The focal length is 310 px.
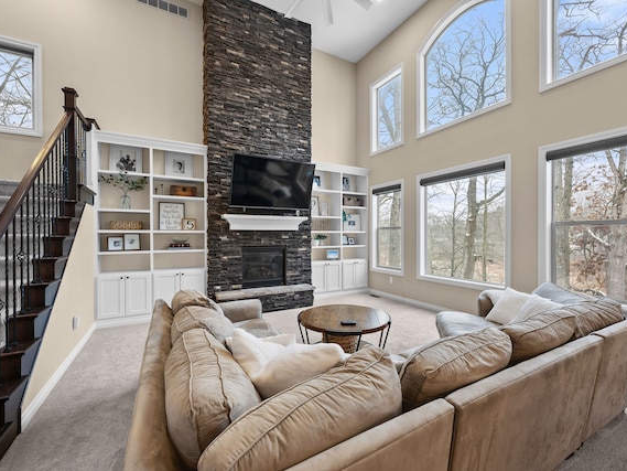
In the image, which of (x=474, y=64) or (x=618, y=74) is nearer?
(x=618, y=74)

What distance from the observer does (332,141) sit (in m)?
6.50

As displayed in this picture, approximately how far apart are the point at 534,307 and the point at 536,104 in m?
2.65

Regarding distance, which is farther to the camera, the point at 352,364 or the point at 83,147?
the point at 83,147

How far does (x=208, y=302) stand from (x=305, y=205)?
3438 millimetres

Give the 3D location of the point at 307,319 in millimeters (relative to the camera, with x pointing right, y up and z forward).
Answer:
(-46, -763, 2874)

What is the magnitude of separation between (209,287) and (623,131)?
208 inches

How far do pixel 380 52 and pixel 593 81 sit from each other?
12.6 feet

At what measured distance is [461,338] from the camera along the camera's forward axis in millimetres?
1384

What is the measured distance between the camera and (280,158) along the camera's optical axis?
538 cm

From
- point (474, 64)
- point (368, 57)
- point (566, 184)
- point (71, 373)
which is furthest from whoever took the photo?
point (368, 57)

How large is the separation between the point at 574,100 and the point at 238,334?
4133 mm

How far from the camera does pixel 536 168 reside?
12.0ft

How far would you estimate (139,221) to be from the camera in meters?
4.72

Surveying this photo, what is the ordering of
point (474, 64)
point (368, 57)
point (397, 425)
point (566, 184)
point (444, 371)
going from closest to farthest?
point (397, 425)
point (444, 371)
point (566, 184)
point (474, 64)
point (368, 57)

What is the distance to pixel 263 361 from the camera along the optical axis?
1282mm

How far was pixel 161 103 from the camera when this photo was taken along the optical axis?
4.90 m

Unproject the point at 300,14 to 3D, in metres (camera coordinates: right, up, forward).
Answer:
(-0.22, 3.78, 5.40)

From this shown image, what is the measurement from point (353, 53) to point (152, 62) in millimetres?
3769

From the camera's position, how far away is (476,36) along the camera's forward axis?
4471mm

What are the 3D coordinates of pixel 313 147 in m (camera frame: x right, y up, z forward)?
(0.01, 1.77, 6.33)

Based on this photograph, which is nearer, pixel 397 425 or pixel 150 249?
pixel 397 425

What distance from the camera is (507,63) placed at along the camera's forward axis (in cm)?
396
